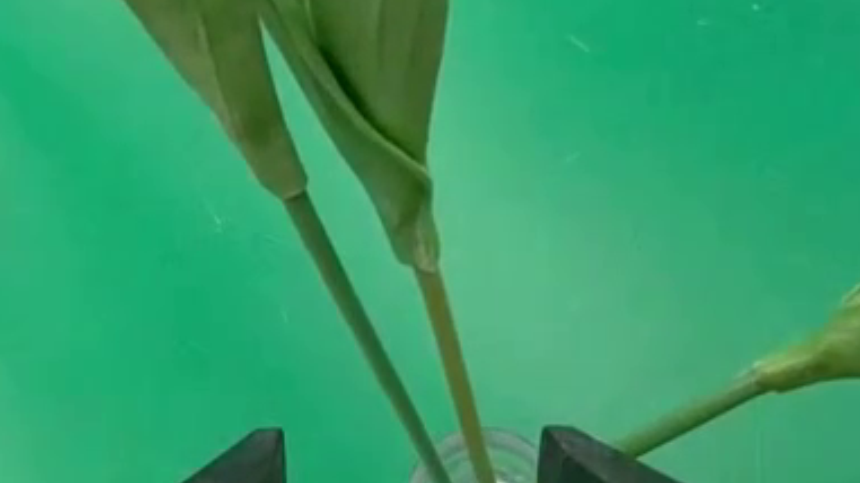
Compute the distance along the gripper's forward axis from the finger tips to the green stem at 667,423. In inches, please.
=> ~5.7 inches
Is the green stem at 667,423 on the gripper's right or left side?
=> right
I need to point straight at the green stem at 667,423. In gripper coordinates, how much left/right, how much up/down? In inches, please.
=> right: 4.1 inches, down: 2.7 inches
